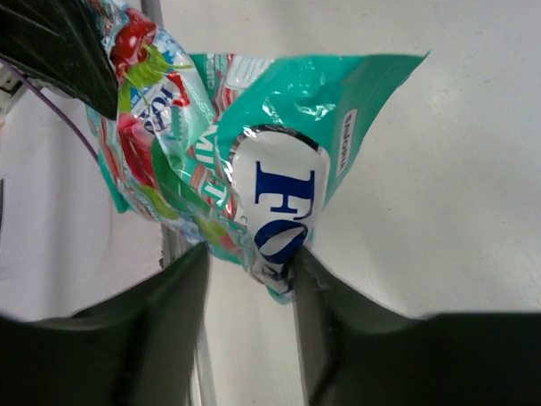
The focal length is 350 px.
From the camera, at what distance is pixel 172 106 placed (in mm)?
125

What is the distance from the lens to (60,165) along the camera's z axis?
627mm

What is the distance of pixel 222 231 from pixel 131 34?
8.6 cm

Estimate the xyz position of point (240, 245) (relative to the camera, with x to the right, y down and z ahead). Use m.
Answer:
(-0.011, 0.016, 0.129)

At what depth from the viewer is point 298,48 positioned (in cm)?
35.6

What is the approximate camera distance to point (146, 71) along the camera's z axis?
13.2cm

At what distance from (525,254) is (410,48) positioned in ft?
0.585

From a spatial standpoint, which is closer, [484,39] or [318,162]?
[318,162]

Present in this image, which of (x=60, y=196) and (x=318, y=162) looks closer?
(x=318, y=162)

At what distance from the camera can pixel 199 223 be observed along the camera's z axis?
0.141m

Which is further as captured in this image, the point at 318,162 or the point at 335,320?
the point at 318,162

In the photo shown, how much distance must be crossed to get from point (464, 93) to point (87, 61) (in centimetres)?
24.1

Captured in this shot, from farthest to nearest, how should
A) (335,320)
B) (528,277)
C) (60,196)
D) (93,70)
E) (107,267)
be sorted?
(60,196), (107,267), (528,277), (93,70), (335,320)

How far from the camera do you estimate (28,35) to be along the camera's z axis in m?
0.155

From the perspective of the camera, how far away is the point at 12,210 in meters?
0.706

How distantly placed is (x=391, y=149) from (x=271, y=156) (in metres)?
0.191

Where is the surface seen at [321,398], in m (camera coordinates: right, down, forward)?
(0.011, 0.042, 0.074)

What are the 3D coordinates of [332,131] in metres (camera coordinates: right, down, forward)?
(0.018, -0.021, 0.103)

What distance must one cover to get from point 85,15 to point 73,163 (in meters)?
0.527

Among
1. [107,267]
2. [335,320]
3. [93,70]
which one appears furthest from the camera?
[107,267]

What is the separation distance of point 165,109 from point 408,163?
0.635 feet

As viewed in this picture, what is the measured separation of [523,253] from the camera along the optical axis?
0.673 ft

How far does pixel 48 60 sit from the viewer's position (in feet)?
0.516
